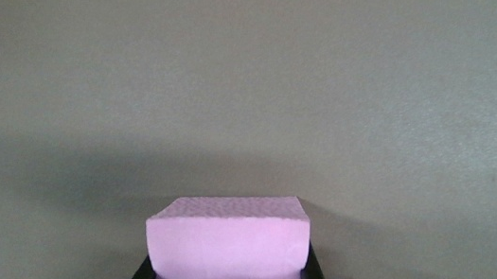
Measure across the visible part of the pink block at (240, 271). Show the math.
Real span ≈ 4.9 cm
Opposite edges: (156, 271), (299, 271)
Span in pixels = 299 - 156 = 143 px
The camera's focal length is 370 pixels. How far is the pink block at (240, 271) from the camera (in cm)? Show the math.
Distance from the camera = focal length * real span / span in pixels = 370 * 4.9 / 143 = 12.7 cm
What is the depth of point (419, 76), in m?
0.18
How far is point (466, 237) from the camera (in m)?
0.17
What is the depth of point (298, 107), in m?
0.19
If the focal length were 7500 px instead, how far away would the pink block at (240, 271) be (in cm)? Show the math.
Distance from the camera = focal length * real span / span in pixels = 7500 * 4.9 / 143 = 257.0 cm
